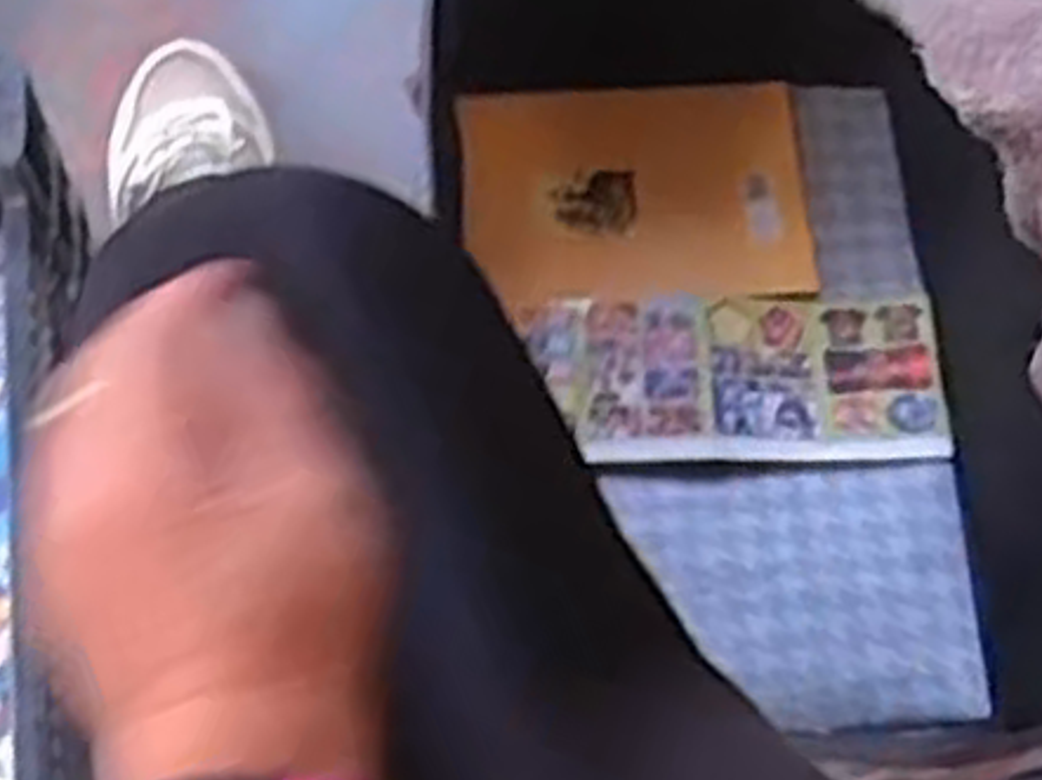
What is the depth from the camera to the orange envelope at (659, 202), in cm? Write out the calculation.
Opposite edges: (462, 211), (804, 181)
Actual size across the line of sight ≈ 19.9 cm
Size in pixels = √((804 - 462)² + (211 - 181)²) = 343 px
Focal length ≈ 1560 px
Distance = focal length · actual size / size in pixels = 1560 · 19.9 / 343 = 90.5 cm
